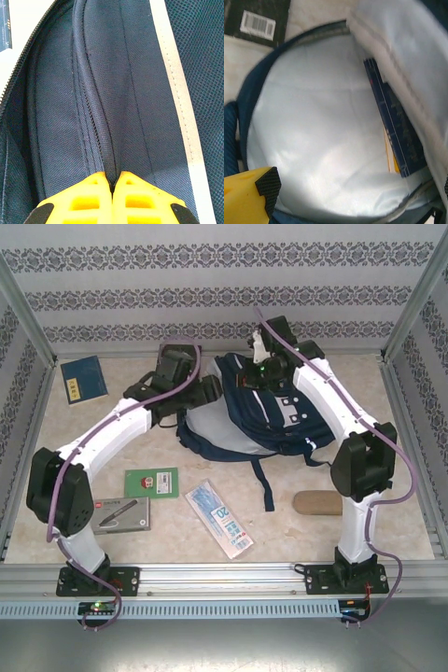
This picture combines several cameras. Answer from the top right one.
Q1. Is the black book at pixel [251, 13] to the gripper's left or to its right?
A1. left

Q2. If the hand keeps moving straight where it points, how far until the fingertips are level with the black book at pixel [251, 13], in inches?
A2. 8.3

